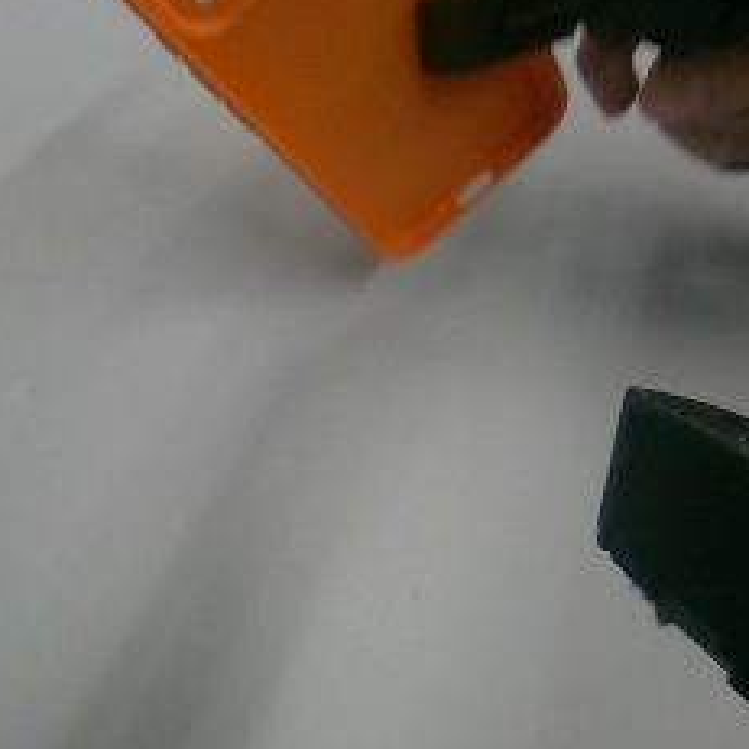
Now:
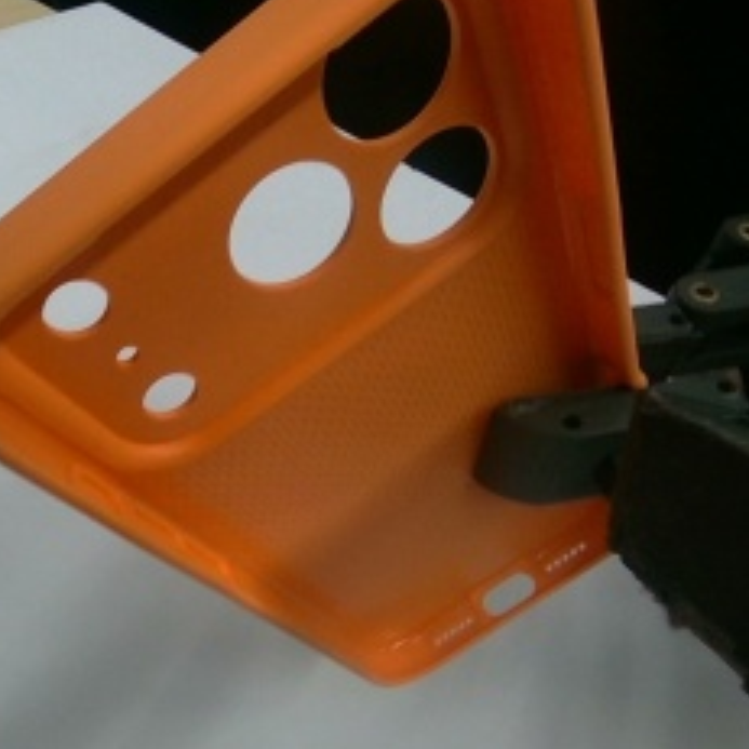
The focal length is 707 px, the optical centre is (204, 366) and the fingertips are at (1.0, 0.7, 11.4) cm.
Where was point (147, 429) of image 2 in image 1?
[197, 9]
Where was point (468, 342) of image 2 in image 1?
out of view
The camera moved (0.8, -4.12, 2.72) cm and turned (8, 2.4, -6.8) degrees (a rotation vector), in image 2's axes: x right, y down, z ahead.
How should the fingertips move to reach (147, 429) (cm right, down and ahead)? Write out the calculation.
Match in image 1: (197, 9)
Lens distortion: small
With the camera's turn undone = (197, 9) rotated by (-8, -2.4, 6.8) degrees = (203, 125)
Parallax in y = 125 - 429 = -304 px
Pixels from centre = 125 - 366 = -241 px
Depth = (focal length · move down - pixels from centre · move ahead) / parallax = (707 · (-4.12) - (-241) · 2.72) / (-304) = (-2912.84 - (-655.52)) / (-304) = -2257.32 / (-304) = 7.4 cm
Right of the camera = (x - centre x) · depth / focal length = (147 - 204) · 7.4 / 707 = -0.6 cm
Down from the camera = (y - centre y) · depth / focal length = (429 - 366) · 7.4 / 707 = 0.7 cm
From the fingertips = (right, down, depth) - fingertips = (-0.6, 0.7, 7.4) - (1.0, 0.7, 11.4) = (-1.6, 0.0, -4.0) cm
Between the fingers? maybe
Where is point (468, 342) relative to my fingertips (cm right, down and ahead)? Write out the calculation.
Match in image 1: out of view, so can't triangulate
Depth ≈ 9.5 cm
Right of the camera = (x - centre x) · depth / focal length = (468 - 204) · 9.5 / 707 = 3.5 cm
Down from the camera = (y - centre y) · depth / focal length = (342 - 366) · 9.5 / 707 = -0.3 cm
From the fingertips = (right, down, depth) - fingertips = (3.5, -0.3, 9.5) - (1.0, 0.7, 11.4) = (2.5, -1.0, -1.9) cm
Between the fingers? maybe
